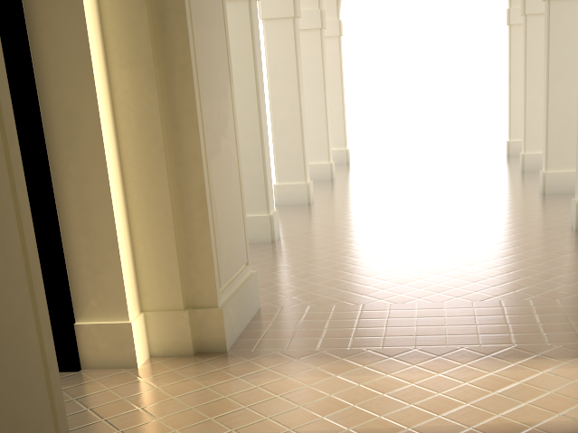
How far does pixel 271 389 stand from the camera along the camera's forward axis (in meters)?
6.34

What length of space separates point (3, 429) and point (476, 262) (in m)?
7.49

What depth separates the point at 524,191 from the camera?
16.0m

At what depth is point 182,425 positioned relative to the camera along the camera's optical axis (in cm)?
577

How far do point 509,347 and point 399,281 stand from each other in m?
2.74

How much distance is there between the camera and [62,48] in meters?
6.78

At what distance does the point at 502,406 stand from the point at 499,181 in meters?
12.7

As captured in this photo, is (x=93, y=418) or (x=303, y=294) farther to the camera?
(x=303, y=294)

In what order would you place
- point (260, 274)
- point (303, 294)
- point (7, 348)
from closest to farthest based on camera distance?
point (7, 348), point (303, 294), point (260, 274)

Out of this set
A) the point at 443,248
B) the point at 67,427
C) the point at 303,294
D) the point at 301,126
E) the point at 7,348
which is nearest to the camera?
the point at 7,348

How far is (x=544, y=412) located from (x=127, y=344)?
3.67 m

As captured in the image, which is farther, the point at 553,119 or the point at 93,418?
the point at 553,119

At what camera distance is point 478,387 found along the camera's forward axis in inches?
237

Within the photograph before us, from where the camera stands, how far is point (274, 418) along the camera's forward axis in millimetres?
5742

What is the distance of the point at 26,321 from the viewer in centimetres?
399

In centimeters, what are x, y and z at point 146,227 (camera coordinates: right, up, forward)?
(-127, -11, 724)

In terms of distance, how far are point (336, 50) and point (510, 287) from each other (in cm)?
1548

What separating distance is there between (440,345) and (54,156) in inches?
146

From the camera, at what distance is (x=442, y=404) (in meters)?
5.74

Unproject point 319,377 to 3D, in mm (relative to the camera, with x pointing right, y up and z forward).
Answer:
(254, -1342, 6514)

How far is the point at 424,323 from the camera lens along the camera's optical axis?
777cm

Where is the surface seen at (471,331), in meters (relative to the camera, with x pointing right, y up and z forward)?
(1.74, -1.09, 7.40)

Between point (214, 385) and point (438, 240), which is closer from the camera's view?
point (214, 385)
